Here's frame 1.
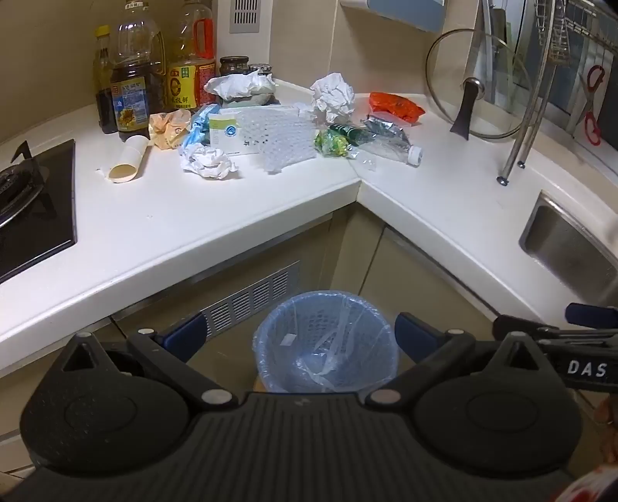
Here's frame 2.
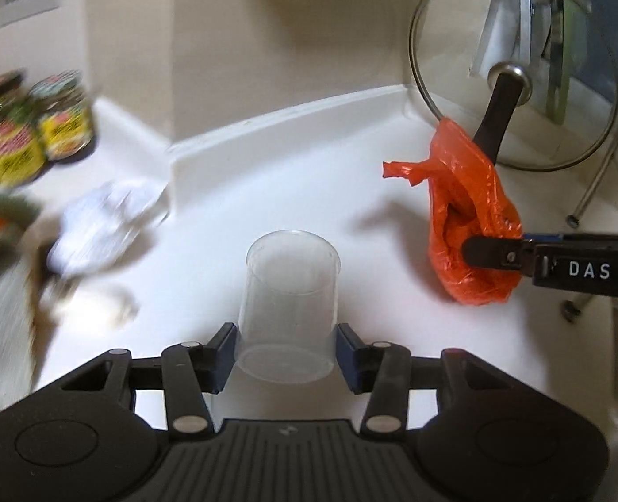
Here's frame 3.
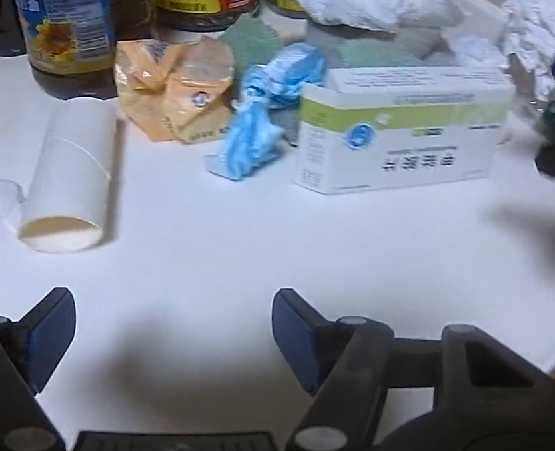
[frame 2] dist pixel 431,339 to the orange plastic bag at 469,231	0.08 m
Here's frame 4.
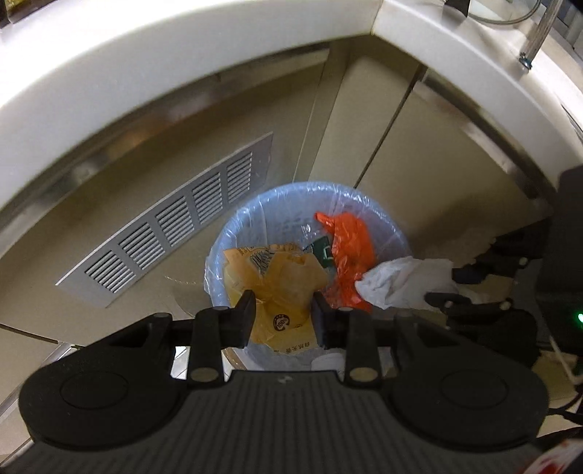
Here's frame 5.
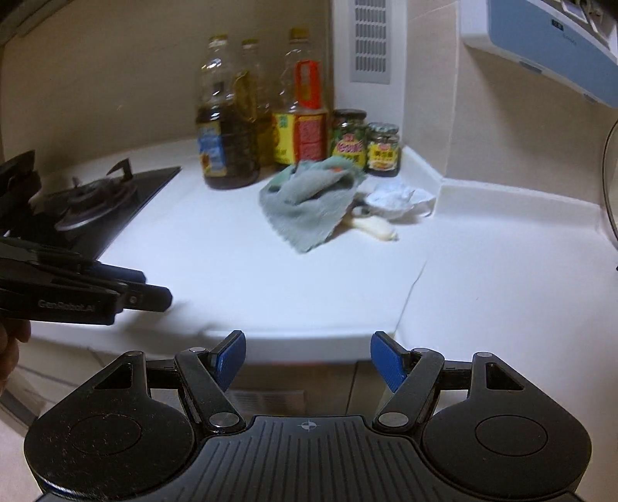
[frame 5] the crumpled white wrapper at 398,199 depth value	0.34 m
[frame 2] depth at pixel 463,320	0.23 m
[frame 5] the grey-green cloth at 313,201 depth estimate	0.34 m
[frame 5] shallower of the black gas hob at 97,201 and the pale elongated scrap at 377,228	the pale elongated scrap
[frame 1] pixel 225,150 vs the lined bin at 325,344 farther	the lined bin at 325,344
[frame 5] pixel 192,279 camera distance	0.29 m
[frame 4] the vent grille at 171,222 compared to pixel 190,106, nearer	pixel 190,106
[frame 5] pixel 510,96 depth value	0.28 m
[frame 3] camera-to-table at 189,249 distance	0.26 m
